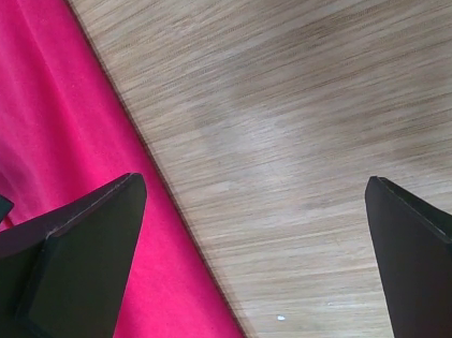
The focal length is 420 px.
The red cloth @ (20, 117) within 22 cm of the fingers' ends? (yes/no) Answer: yes
